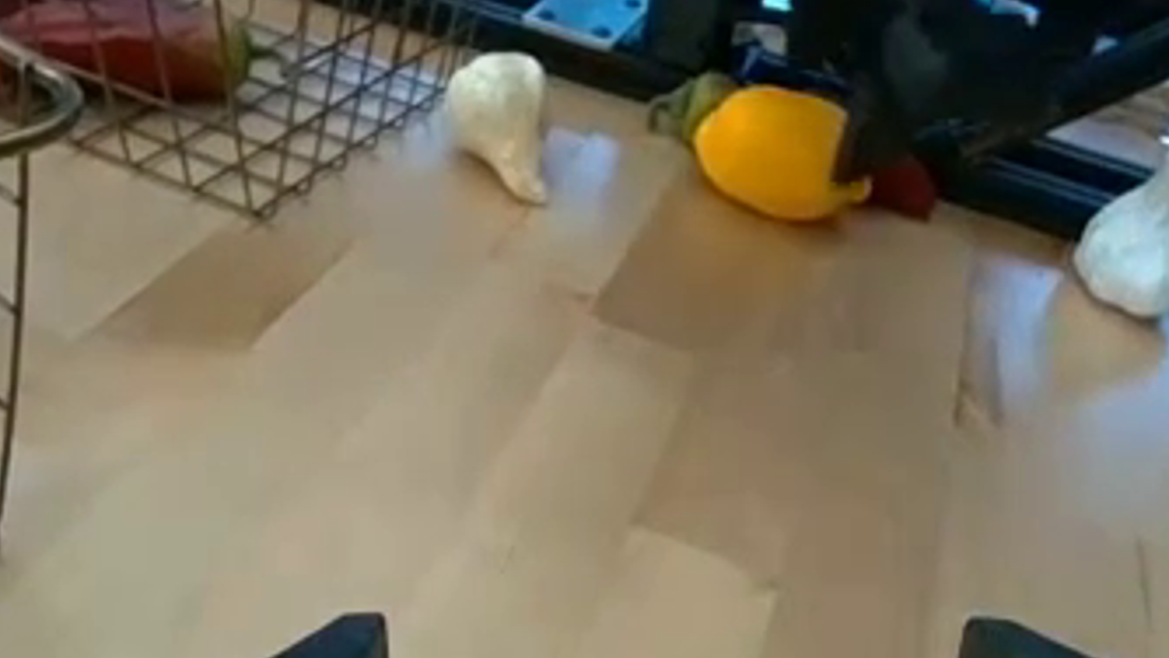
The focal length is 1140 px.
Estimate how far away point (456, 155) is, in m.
0.518
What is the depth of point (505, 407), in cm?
38.7
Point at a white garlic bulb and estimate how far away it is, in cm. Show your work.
Pixel: (498, 85)
Endpoints: (494, 53), (497, 176)
Span in the image = sqrt((497 - 494)^2 + (176 - 53)^2) = 123 px
Real span ≈ 5.3 cm
Distance = focal length * real span / span in the image = 1140 * 5.3 / 123 = 49.1 cm
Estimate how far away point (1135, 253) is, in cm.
50.3
